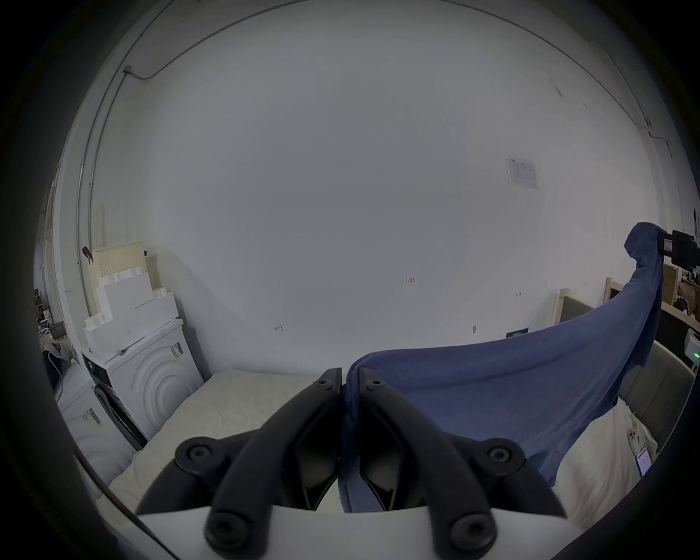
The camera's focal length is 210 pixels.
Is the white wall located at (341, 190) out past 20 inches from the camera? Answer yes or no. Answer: yes
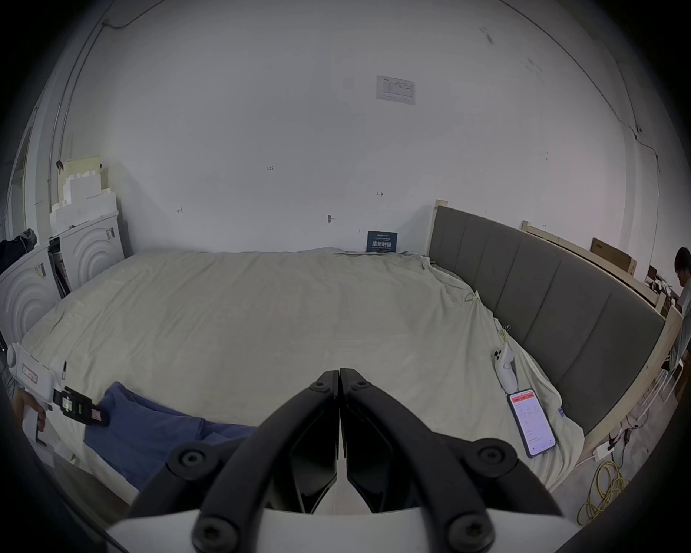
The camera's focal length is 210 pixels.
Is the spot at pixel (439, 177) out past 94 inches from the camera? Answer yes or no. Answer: no
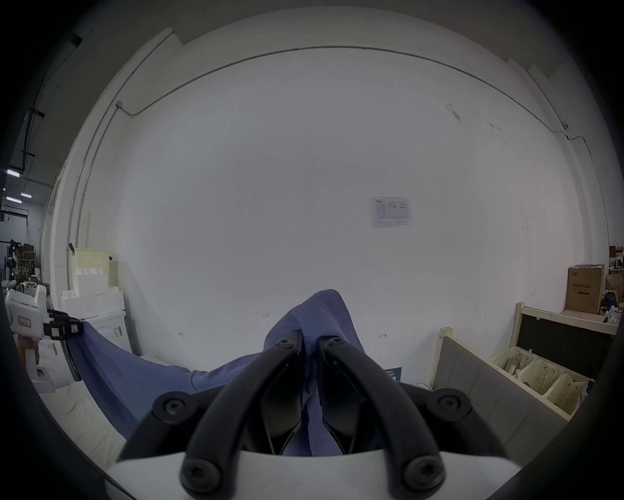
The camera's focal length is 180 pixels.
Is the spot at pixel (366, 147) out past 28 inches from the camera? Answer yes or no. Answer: yes
